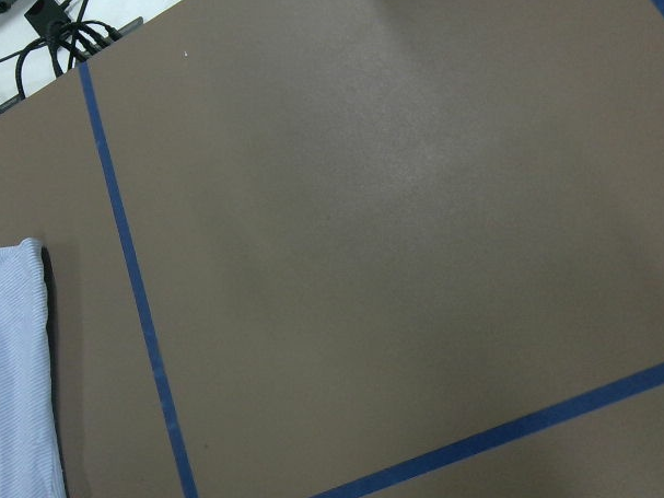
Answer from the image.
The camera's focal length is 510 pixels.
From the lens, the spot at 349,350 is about 0.32 m away.
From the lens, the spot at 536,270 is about 0.30 m away.
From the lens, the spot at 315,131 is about 0.36 m away.
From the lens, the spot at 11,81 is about 0.62 m away.
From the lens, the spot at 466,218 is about 0.32 m away.
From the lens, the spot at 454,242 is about 0.32 m away.
